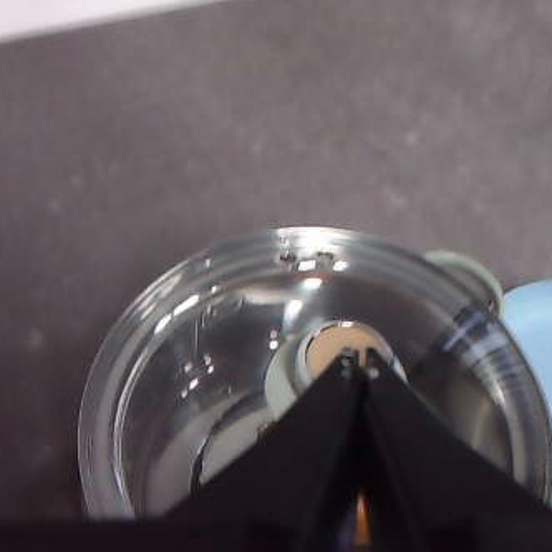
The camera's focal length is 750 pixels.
Prompt: The lid @ 229,370, left of the hand or right of it?
Response: Left

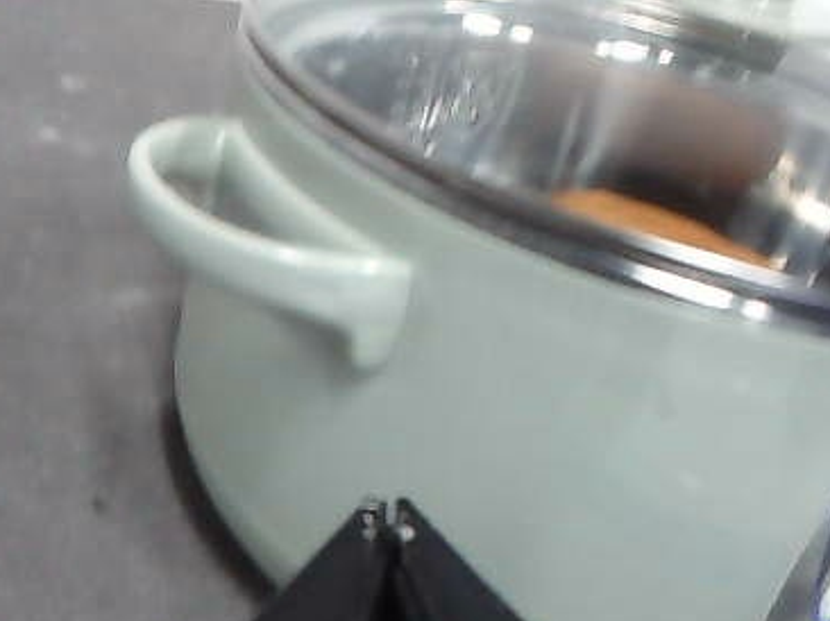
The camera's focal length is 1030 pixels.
Prompt: The steamer @ 552,438, left of the hand or right of it?
Response: Right

